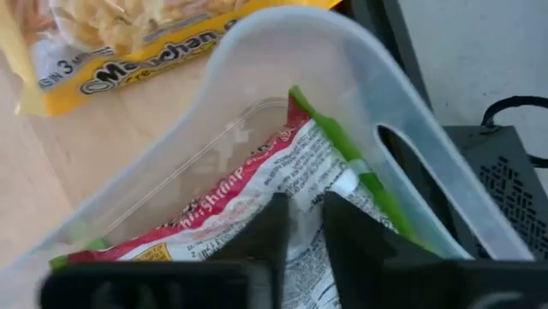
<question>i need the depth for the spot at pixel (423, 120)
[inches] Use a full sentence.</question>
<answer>The z-distance from the camera to the spot at pixel (423, 120) is 4.8 inches.</answer>
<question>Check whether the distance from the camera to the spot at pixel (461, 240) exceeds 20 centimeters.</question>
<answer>no</answer>
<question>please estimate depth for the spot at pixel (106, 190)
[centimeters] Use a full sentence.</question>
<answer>The estimated depth of the spot at pixel (106, 190) from the camera is 12.9 centimeters.</answer>
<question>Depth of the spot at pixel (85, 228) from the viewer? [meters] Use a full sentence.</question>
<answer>From where the picture was taken, the spot at pixel (85, 228) is about 0.128 meters away.</answer>
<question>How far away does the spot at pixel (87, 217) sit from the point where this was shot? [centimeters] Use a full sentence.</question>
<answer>The spot at pixel (87, 217) sits 12.9 centimeters from the camera.</answer>
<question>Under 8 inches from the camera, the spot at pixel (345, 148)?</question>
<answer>yes</answer>
